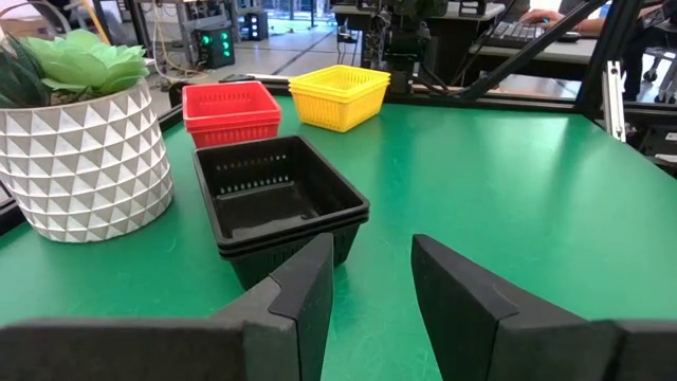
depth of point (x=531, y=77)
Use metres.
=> 0.929 metres.
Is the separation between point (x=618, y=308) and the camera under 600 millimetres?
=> Yes.
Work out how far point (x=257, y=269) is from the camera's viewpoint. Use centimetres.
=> 25.7 centimetres.
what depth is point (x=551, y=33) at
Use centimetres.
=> 59.8 centimetres.
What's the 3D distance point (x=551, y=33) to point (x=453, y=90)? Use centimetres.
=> 20.0 centimetres.
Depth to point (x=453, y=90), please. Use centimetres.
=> 73.9 centimetres.
